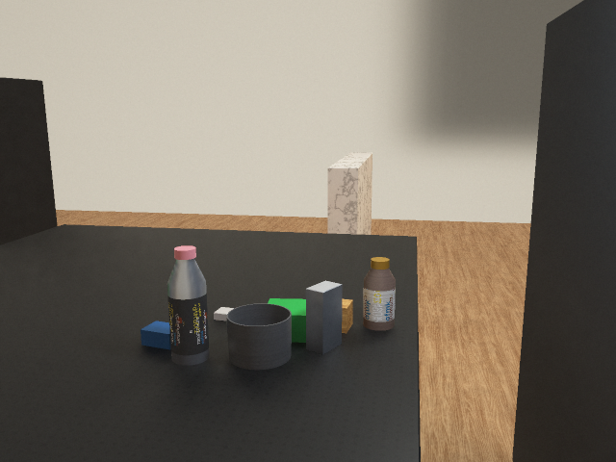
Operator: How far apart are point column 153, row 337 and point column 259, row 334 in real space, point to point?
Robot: 7.5 inches.
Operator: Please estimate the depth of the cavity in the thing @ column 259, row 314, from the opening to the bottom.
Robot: 2.3 inches.
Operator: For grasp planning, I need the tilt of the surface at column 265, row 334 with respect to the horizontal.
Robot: 90°.
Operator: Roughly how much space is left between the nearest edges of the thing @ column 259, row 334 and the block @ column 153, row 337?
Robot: 3.6 inches.
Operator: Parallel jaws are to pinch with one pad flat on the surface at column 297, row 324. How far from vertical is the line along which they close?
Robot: 90°.
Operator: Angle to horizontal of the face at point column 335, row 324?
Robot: 90°.
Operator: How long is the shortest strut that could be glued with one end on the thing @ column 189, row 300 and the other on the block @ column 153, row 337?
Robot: 0.7 inches.
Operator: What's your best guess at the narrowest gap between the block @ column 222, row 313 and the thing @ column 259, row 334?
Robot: 4.2 inches.
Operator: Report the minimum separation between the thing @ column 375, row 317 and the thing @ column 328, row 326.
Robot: 3.0 inches.
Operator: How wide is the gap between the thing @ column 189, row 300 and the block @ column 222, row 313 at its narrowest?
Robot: 4.6 inches.
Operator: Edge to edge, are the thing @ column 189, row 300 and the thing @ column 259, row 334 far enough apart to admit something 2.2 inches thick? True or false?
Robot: False.
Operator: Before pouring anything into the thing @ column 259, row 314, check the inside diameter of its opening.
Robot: 3.5 inches.
